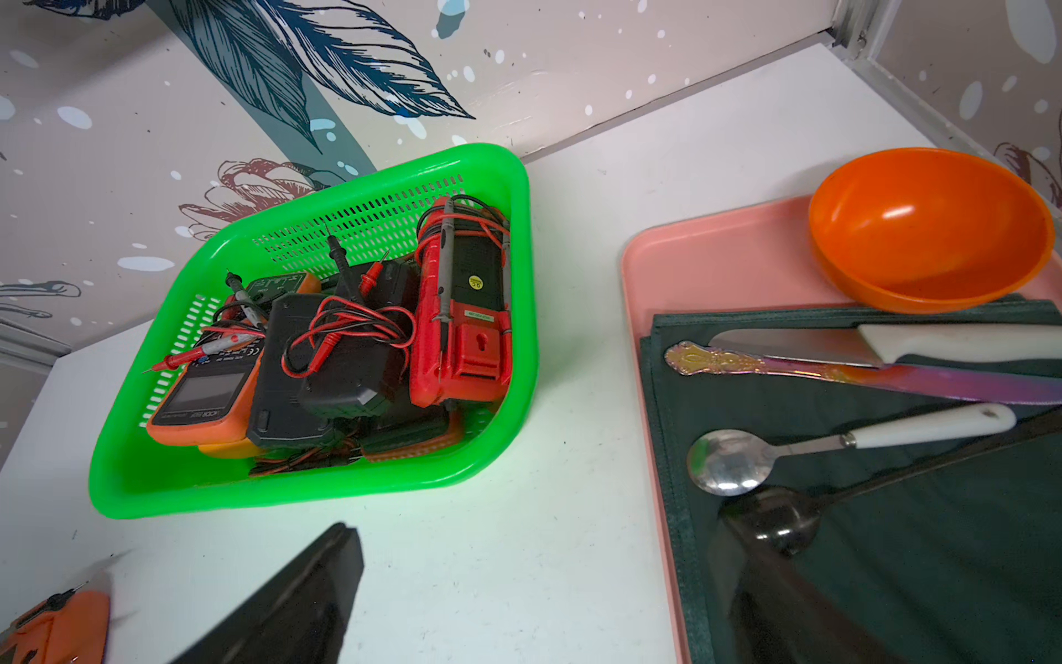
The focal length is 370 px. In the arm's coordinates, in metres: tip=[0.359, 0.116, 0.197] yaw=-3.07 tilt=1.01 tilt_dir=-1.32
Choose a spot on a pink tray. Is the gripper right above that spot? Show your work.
Pink tray: at (719, 258)
Where the gripper would land: (612, 553)
Offset right in the picture ≈ 0.111 m
Offset up in the picture ≈ 0.205 m
Picture right, in the arm's axes = (cos(yaw), sin(yaw)) = (cos(-3.07), sin(-3.07)) = (-0.997, -0.072)
Picture up, in the arm's axes = (-sin(yaw), cos(yaw)) = (0.072, -0.997)
Move = offset right × picture right + offset up × picture up = 0.111 × (-0.997, -0.072) + 0.205 × (0.072, -0.997) = (-0.096, -0.212) m
Goal = tip + move = (0.359, 0.116) + (-0.096, -0.212) = (0.263, -0.096) m
Distance to move = √((-0.096)² + (-0.212)²) = 0.233 m
Lined up (within 0.02 m)? 0.233 ≥ 0.02, so no
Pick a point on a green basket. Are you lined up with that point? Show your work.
Green basket: at (287, 488)
Where the gripper would land: (612, 553)
Offset right in the picture ≈ -0.189 m
Offset up in the picture ≈ 0.032 m
Picture right, in the arm's axes = (cos(yaw), sin(yaw)) = (cos(-3.07), sin(-3.07)) = (-0.997, -0.072)
Picture up, in the arm's axes = (-sin(yaw), cos(yaw)) = (0.072, -0.997)
Move = offset right × picture right + offset up × picture up = -0.189 × (-0.997, -0.072) + 0.032 × (0.072, -0.997) = (0.191, -0.018) m
Goal = tip + move = (0.359, 0.116) + (0.191, -0.018) = (0.550, 0.098) m
Distance to move = √(0.191² + (-0.018)²) = 0.192 m
Lined up (within 0.02 m)? 0.192 ≥ 0.02, so no
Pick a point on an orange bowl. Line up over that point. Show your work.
Orange bowl: at (930, 231)
Where the gripper would land: (612, 553)
Offset right in the picture ≈ 0.230 m
Offset up in the picture ≈ 0.173 m
Picture right, in the arm's axes = (cos(yaw), sin(yaw)) = (cos(-3.07), sin(-3.07)) = (-0.997, -0.072)
Picture up, in the arm's axes = (-sin(yaw), cos(yaw)) = (0.072, -0.997)
Move = offset right × picture right + offset up × picture up = 0.230 × (-0.997, -0.072) + 0.173 × (0.072, -0.997) = (-0.217, -0.189) m
Goal = tip + move = (0.359, 0.116) + (-0.217, -0.189) = (0.142, -0.073) m
Distance to move = √((-0.217)² + (-0.189)²) = 0.288 m
Already lined up (within 0.02 m)? 0.288 ≥ 0.02, so no
